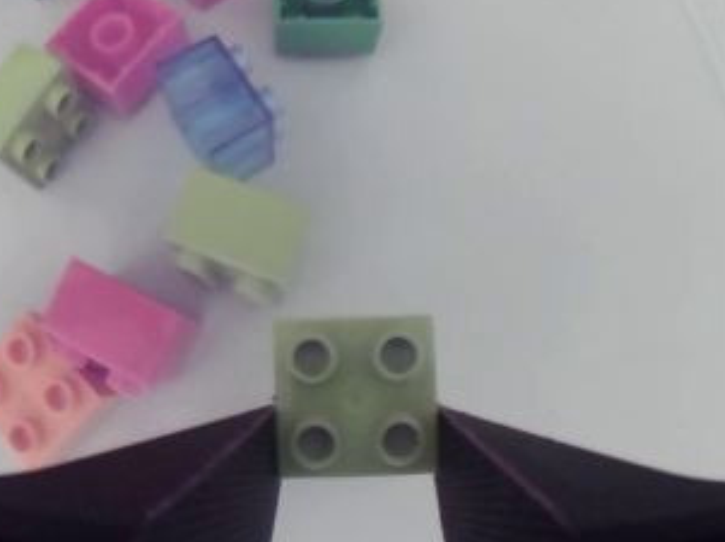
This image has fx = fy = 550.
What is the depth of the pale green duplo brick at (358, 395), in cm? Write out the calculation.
True size ≈ 3.0 cm
Edge pixels: (275, 399), (434, 393)
Size in pixels = √((434 - 275)² + (399 - 393)²) = 159 px
Depth = focal length × true size / size in pixels = 550 × 3.0 / 159 = 10.4 cm
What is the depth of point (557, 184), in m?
0.172
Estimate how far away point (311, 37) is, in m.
0.153
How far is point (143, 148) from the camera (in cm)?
15.4
